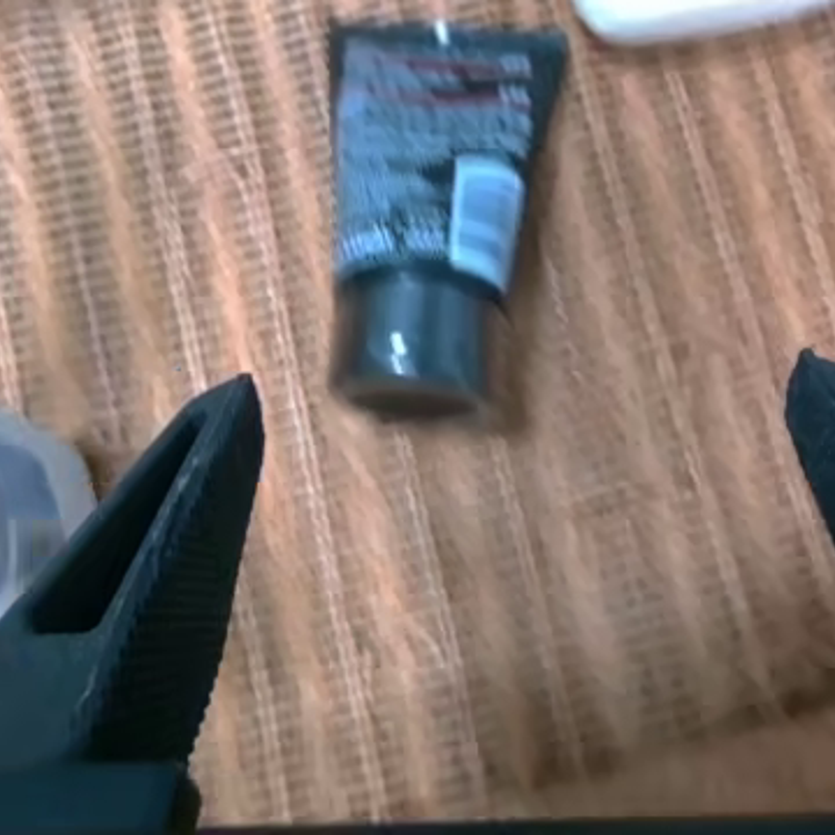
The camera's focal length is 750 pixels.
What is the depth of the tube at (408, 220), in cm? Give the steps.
Physical size ≈ 5.2 cm
Endpoints: (335, 220), (523, 220)
Apparent size = 523 - 335 = 188 px
Depth = focal length × physical size / apparent size = 750 × 5.2 / 188 = 20.7 cm
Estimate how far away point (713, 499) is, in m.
0.24
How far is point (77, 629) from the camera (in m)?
0.08
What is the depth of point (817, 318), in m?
0.24
